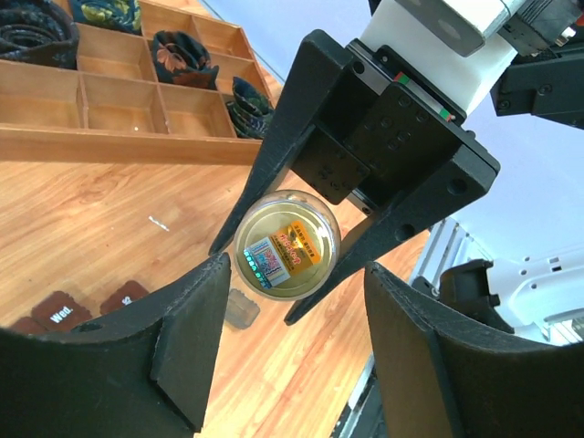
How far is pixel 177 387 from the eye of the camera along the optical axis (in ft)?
0.293

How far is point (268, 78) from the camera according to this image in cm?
66.0

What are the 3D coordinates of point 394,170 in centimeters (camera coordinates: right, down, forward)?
(4.9, -2.7, 18.1)

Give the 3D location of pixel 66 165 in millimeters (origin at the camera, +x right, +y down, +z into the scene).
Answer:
(-250, -61, 381)

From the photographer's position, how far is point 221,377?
35.1 cm

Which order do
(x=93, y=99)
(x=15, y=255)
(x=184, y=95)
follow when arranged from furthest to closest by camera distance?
(x=184, y=95)
(x=93, y=99)
(x=15, y=255)

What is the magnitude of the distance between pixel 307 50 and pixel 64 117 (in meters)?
0.378

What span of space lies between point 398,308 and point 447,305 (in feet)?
1.172

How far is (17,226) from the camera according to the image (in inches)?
12.92

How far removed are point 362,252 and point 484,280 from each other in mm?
289

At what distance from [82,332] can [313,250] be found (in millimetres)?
85

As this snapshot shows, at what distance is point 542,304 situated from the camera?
0.354 metres

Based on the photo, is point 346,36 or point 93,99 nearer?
point 93,99

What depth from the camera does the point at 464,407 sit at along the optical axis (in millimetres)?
61

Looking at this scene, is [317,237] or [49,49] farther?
[49,49]

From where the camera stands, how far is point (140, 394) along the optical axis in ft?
0.224

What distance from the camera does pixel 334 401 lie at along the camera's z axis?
39.7 centimetres

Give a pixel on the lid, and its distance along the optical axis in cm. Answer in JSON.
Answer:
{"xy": [287, 243], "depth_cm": 13.7}
